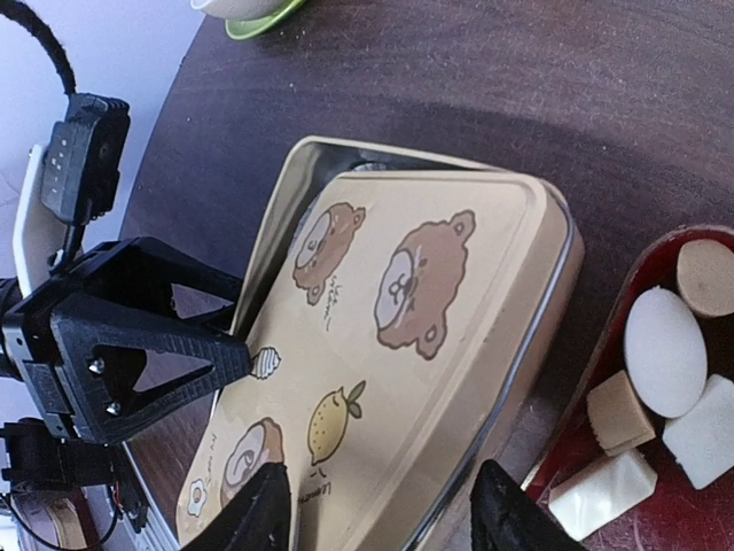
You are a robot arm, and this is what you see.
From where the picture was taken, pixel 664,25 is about 110 mm away.
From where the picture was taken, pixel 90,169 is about 127 mm away.
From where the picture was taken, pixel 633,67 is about 119 mm away.
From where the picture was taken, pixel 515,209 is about 87 mm away.
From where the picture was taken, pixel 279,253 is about 165 mm away.
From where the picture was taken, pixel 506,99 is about 153 mm away.
